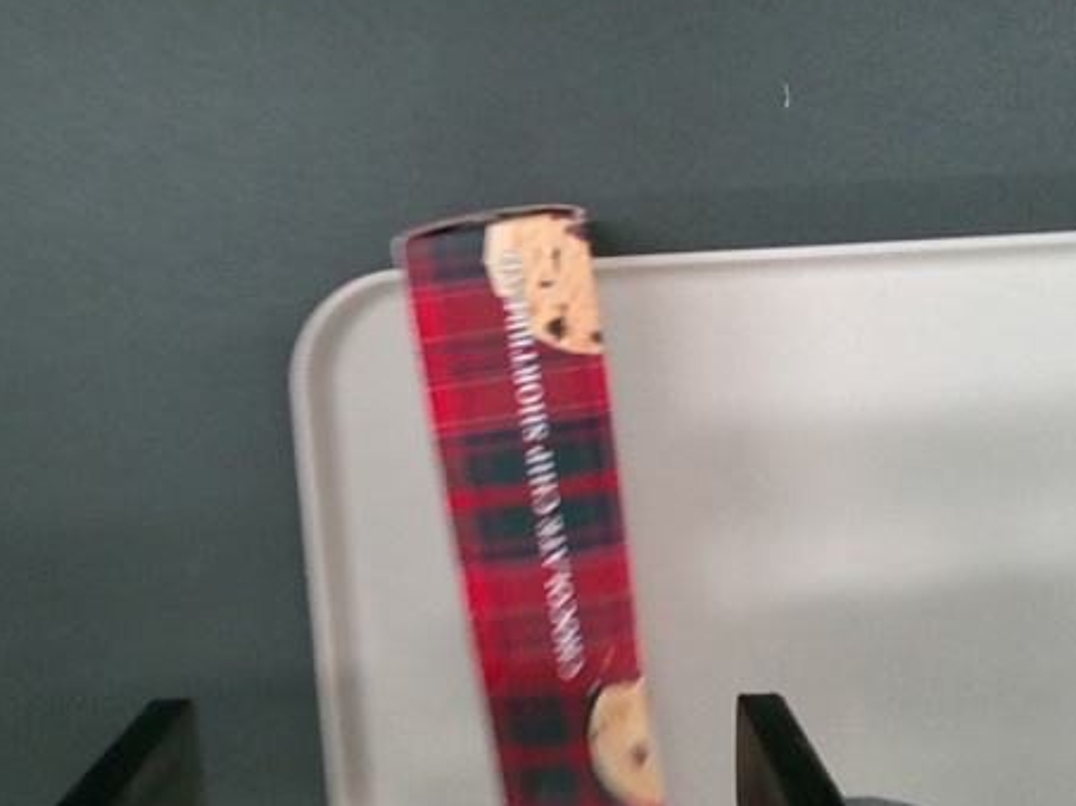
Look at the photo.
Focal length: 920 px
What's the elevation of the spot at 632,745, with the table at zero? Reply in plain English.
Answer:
Its height is 3.0 inches.
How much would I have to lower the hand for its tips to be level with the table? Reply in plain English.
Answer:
The tips are 4.6 inches up.
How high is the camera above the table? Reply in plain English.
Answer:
The camera is at 10.8 inches.
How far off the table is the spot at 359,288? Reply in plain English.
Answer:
Its height is 0.0 inches.
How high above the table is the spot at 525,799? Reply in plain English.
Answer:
It's 3.0 inches up.
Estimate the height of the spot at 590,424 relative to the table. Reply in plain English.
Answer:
Its height is 3.3 inches.
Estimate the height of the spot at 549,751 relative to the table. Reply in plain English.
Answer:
It's 3.0 inches up.
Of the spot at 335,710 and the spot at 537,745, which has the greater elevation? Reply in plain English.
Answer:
It's the spot at 537,745.
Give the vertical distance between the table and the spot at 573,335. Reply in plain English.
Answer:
Its height is 3.3 inches.
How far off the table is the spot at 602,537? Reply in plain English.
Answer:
Its height is 3.2 inches.
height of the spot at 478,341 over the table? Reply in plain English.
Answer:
It's 3.3 inches up.
